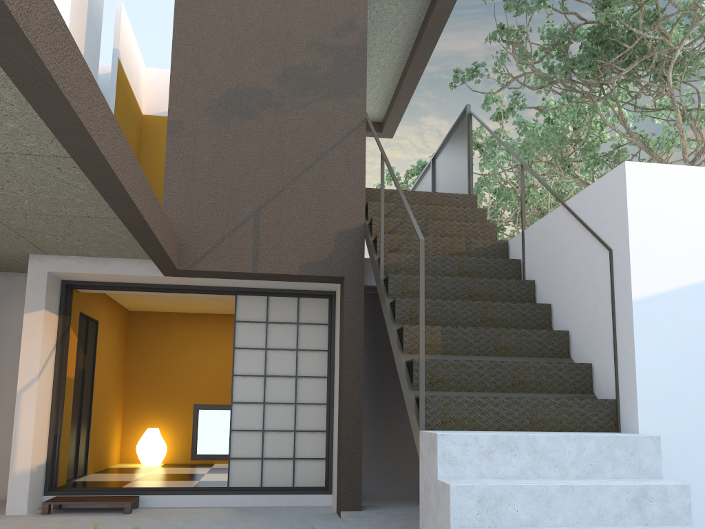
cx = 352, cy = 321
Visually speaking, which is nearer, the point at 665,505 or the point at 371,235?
the point at 665,505

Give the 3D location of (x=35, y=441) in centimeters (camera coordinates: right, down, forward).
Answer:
(-267, 100, 512)

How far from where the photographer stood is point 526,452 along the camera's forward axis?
295cm

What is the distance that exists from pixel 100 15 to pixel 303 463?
5.24 metres

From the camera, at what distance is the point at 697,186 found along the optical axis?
3467 millimetres

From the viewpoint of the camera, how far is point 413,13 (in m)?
6.73

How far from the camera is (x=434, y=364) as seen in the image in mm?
3544

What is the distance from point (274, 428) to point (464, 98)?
15.4 meters

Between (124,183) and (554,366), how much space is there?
2647 mm

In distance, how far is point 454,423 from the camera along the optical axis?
10.7ft

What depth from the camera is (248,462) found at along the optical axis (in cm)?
573

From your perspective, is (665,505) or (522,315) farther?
(522,315)

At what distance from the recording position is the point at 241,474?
571cm

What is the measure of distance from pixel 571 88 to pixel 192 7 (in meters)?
3.89

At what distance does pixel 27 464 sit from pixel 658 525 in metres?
4.68

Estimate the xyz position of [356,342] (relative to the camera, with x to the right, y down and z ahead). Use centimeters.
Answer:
(4, 18, 524)

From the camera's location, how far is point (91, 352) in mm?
6711

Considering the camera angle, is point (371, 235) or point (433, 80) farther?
point (433, 80)

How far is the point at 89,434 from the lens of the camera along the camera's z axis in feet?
22.0

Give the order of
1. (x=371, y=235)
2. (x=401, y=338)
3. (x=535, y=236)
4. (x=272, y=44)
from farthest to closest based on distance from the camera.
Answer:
(x=272, y=44), (x=371, y=235), (x=535, y=236), (x=401, y=338)

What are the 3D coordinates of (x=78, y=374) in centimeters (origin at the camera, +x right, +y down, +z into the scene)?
(-284, 54, 630)

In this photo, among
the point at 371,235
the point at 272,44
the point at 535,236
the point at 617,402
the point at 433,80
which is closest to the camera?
the point at 617,402

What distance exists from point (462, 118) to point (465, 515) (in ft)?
16.1
